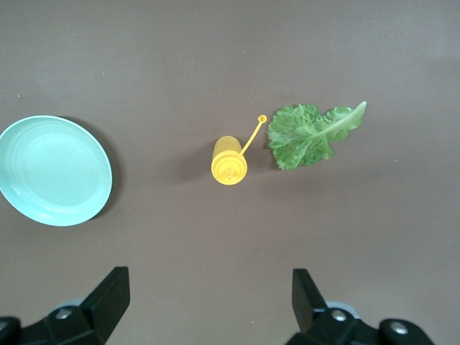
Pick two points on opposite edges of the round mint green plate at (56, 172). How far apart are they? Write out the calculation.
Actual span ≈ 19.7 cm
Edges: (56, 117), (56, 225)
Apparent span = 225 − 117 = 108 px
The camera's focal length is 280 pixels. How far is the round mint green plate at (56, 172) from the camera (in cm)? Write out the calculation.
Depth = focal length × actual span ÷ apparent span = 280 × 19.7 ÷ 108 = 51.1 cm
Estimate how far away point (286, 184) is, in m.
0.527
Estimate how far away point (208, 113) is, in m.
0.484
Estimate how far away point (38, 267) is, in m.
0.554
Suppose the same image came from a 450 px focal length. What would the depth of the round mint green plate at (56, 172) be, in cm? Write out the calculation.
Depth = focal length × actual span ÷ apparent span = 450 × 19.7 ÷ 108 = 82.1 cm
